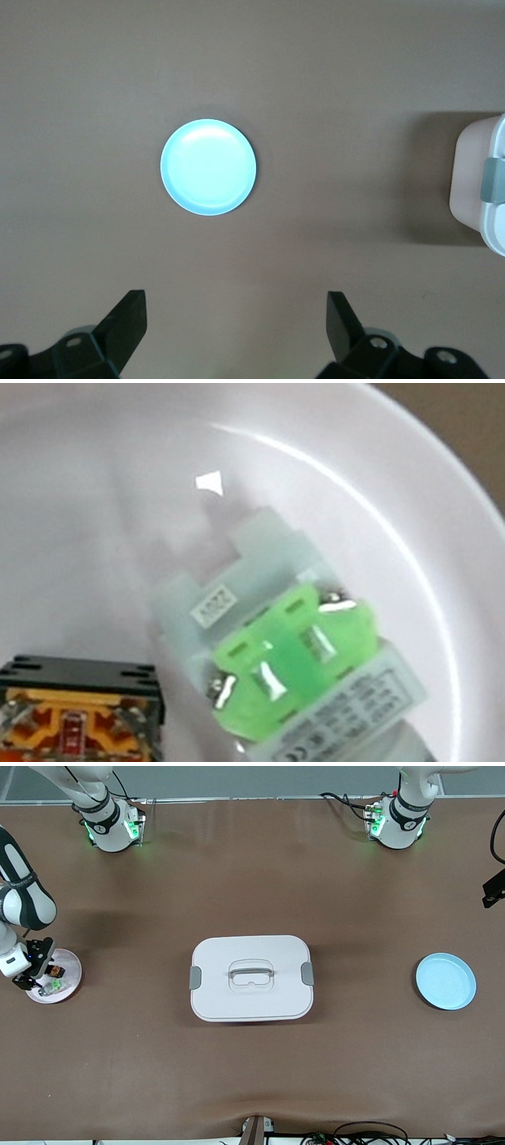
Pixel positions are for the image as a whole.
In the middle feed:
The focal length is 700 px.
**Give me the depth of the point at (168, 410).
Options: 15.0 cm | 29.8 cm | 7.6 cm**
15.0 cm

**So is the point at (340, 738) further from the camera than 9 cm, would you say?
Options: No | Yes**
Yes

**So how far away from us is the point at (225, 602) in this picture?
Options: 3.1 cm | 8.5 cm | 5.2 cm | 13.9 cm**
13.9 cm

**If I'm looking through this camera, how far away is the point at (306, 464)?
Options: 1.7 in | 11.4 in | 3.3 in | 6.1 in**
6.1 in

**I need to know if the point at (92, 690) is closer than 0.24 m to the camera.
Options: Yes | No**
Yes

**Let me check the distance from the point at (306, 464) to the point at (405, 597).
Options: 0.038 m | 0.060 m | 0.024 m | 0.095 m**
0.038 m

